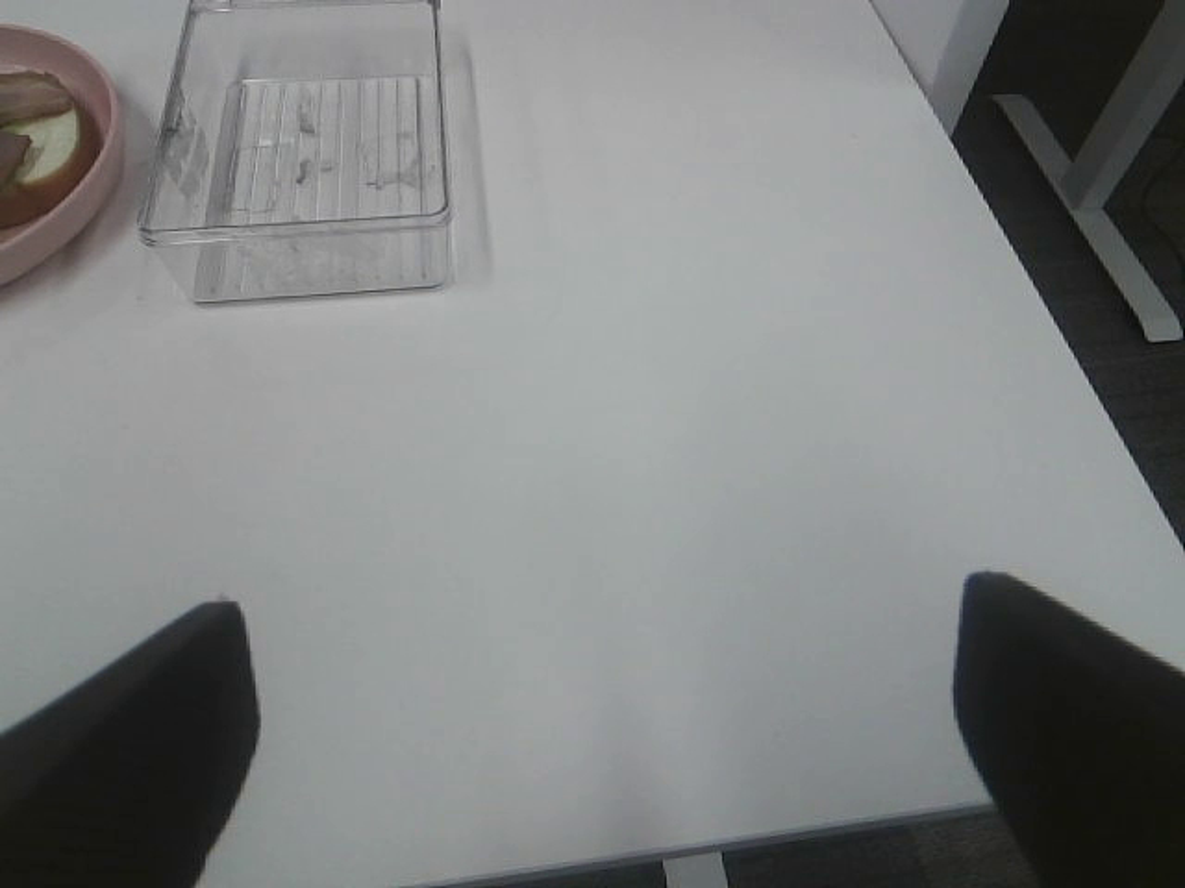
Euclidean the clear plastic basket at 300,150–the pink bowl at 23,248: 14.5 centimeters
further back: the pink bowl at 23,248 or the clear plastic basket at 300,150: the clear plastic basket
